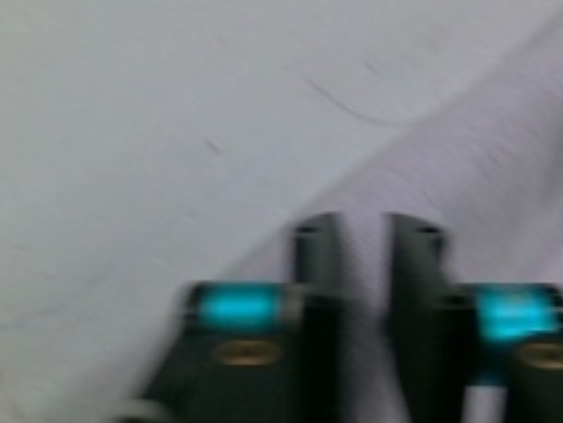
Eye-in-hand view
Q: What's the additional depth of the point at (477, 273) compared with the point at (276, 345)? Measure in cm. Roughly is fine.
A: 9cm
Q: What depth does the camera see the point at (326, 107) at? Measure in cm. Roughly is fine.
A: 19cm
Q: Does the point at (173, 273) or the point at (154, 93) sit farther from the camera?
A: The point at (154, 93)
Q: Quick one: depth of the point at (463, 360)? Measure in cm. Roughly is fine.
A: 8cm
